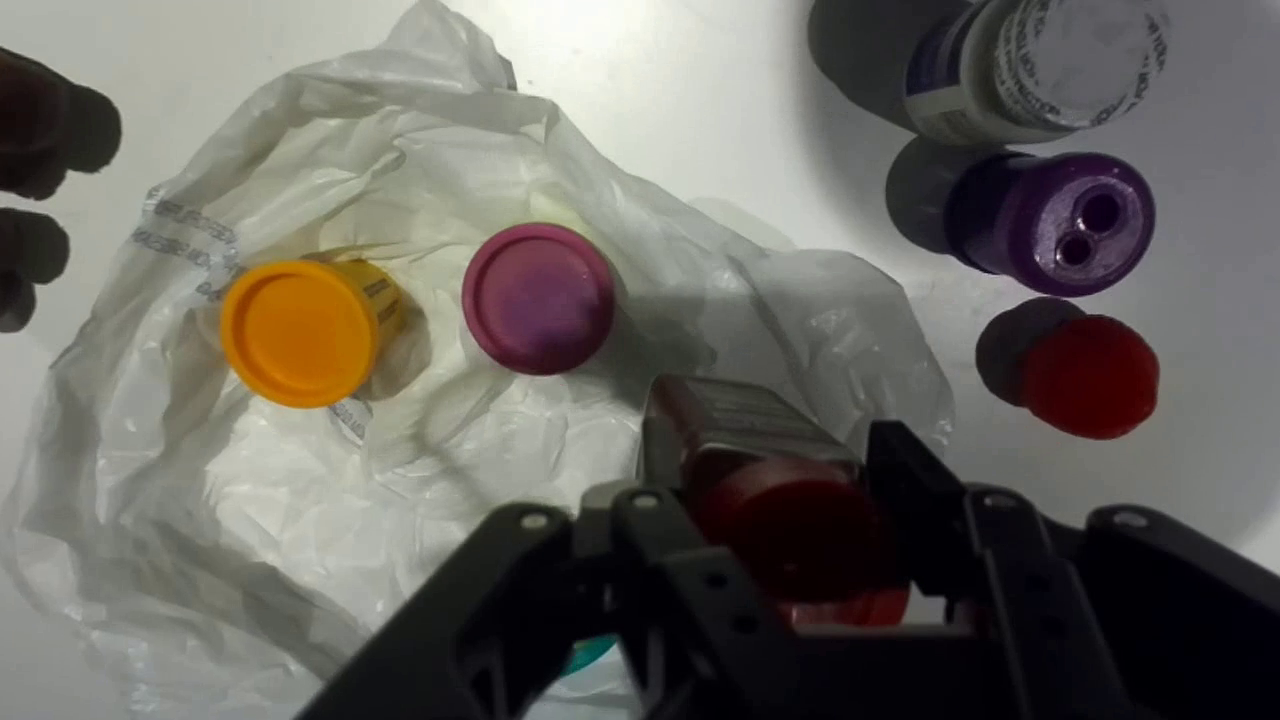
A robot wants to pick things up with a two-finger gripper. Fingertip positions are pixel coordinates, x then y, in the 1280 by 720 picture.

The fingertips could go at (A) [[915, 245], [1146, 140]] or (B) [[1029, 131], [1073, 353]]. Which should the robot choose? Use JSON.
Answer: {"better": "A", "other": "blocked"}

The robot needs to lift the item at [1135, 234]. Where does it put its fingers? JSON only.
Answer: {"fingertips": [[952, 281], [1128, 159]]}

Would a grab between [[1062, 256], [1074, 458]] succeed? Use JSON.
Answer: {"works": false, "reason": "blocked"}

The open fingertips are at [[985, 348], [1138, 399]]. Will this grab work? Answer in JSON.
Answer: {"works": true}

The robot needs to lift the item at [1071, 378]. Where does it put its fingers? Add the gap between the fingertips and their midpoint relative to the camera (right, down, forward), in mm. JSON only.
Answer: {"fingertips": [[965, 412], [1171, 313]], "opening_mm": 83, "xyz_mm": [164, 0, 284]}

